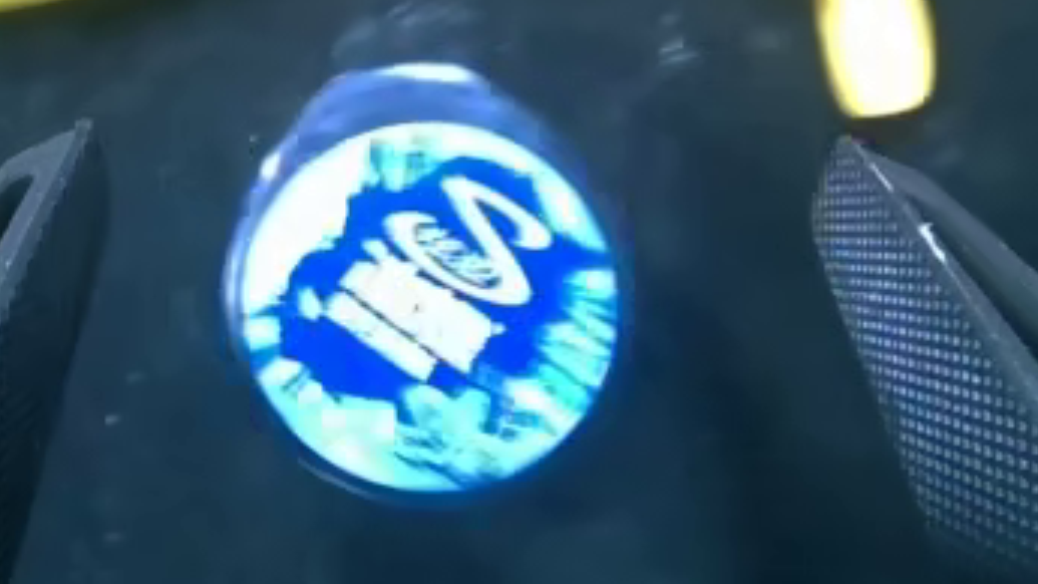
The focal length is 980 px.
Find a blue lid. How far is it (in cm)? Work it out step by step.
Pixel: (416, 269)
Edge pixels: (326, 150), (533, 461)
Size in the image = √((533 - 326)² + (461 - 150)²) = 374 px
True size ≈ 4.0 cm
Depth = focal length · true size / size in the image = 980 · 4.0 / 374 = 10.5 cm
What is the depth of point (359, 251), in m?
0.107
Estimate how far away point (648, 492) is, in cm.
17.8
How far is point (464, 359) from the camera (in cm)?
10.5
